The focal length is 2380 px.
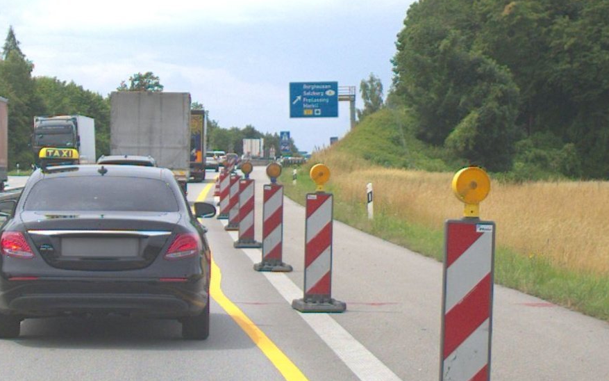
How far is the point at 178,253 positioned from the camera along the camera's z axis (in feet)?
59.7

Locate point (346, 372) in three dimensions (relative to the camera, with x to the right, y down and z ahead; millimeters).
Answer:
(305, 1307, 17295)

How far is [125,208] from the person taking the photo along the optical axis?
18.3 metres

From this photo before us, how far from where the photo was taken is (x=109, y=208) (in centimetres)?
1828

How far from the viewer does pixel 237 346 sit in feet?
64.0

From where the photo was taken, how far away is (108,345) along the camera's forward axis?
1937 cm

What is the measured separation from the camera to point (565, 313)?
24152 mm

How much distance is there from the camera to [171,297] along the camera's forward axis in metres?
18.2

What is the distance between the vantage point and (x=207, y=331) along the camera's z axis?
62.6 feet

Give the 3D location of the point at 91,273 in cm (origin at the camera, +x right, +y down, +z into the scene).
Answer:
(-163, 63, 1817)

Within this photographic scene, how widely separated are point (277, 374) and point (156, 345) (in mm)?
2490

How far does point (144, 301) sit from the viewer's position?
59.8 feet

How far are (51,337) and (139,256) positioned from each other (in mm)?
2031

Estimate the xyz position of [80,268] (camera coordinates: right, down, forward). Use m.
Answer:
(-1.72, 0.60, 18.24)
